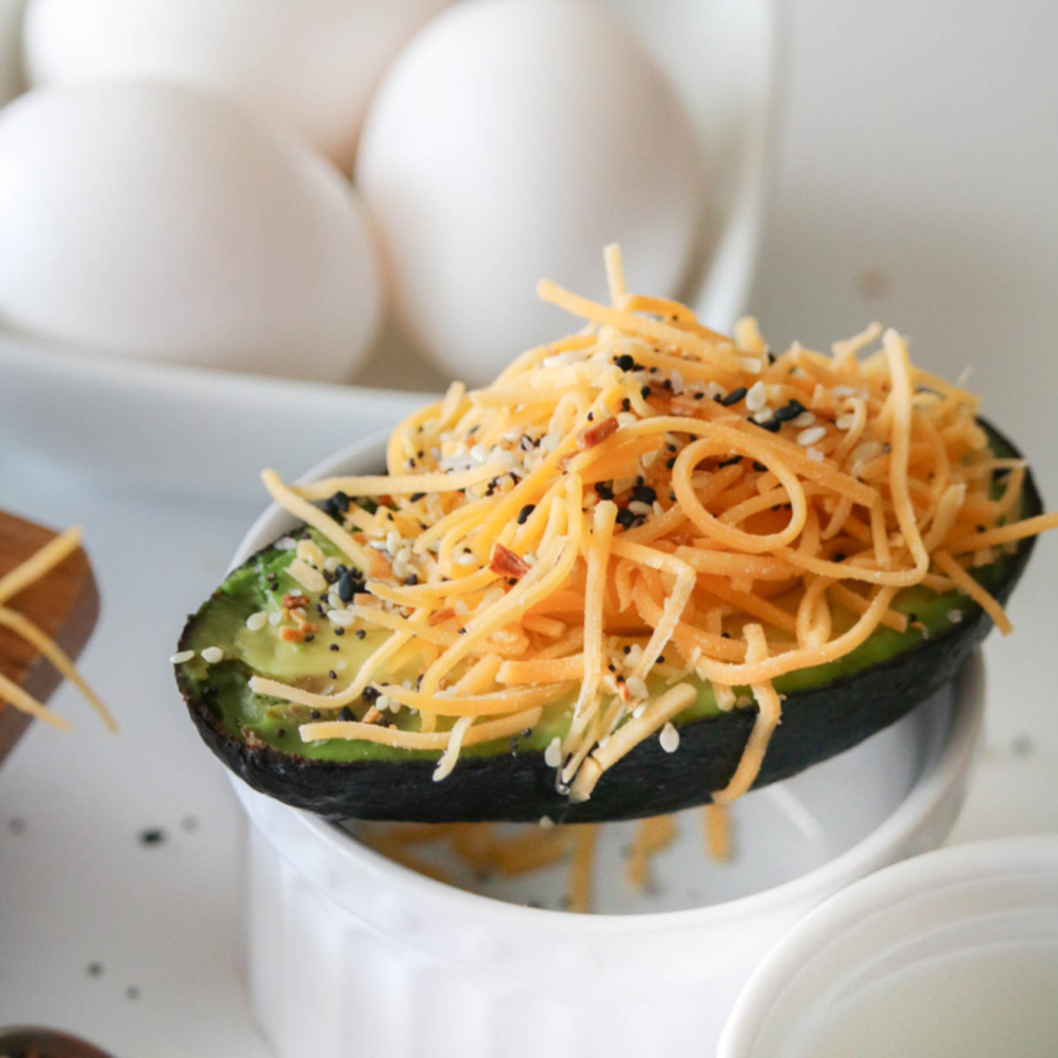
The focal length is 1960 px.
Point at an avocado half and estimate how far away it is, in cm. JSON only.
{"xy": [517, 764], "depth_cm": 24.0}
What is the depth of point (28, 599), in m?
0.284
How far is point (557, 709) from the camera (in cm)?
24.4
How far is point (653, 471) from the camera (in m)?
0.258
